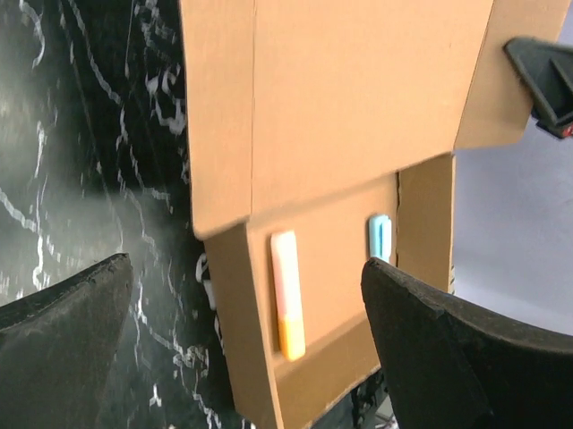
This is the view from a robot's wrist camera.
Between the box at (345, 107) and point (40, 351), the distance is 0.21 m.
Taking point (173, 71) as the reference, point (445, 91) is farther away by 0.07 m.
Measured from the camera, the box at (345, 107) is 0.25 m away.
